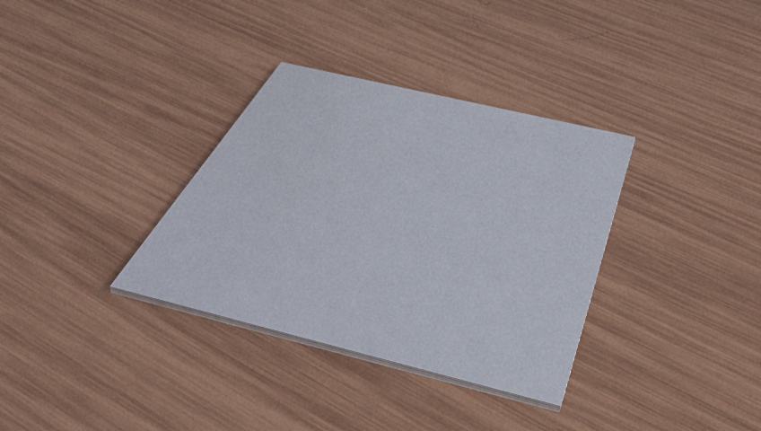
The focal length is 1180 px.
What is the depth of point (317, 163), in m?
0.304
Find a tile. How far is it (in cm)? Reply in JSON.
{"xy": [395, 232], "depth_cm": 28.4}
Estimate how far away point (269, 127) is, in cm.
31.6
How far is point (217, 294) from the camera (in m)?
0.265
